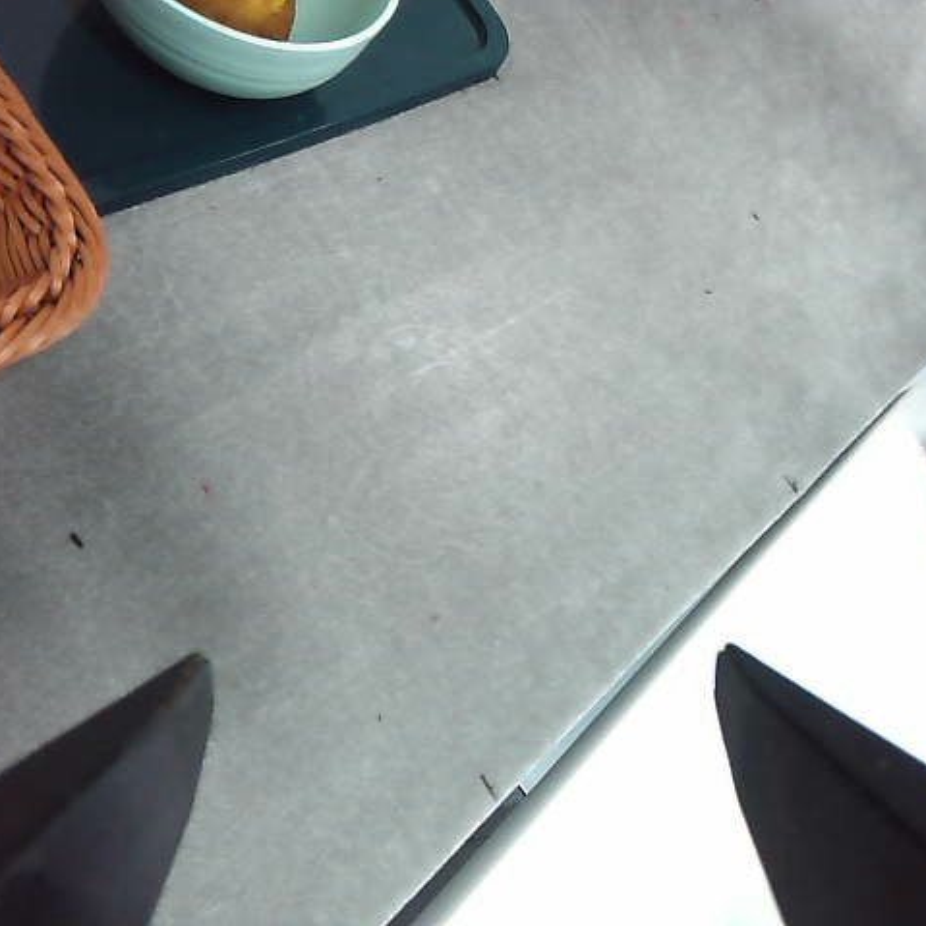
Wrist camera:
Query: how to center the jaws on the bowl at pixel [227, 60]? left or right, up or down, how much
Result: 85 millimetres left, 95 millimetres up
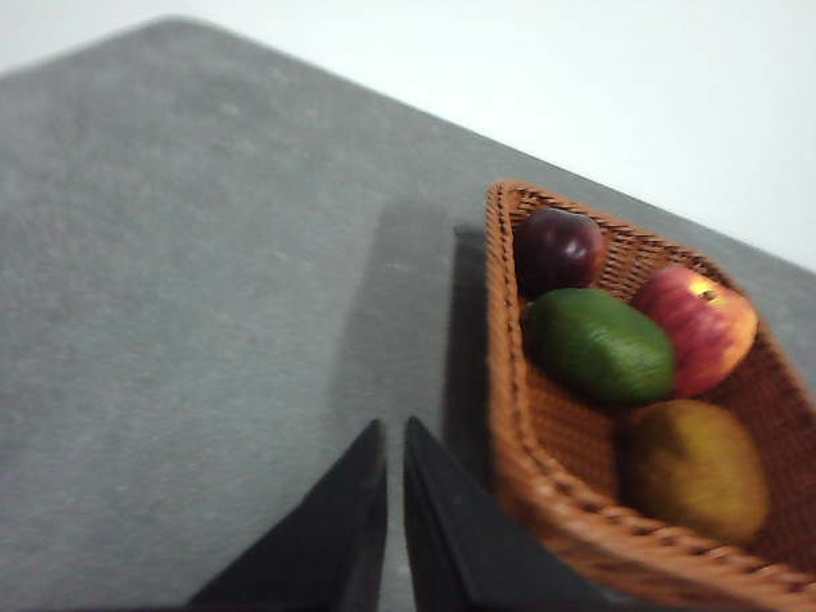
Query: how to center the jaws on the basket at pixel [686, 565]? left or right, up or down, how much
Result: 104 millimetres right, 100 millimetres down
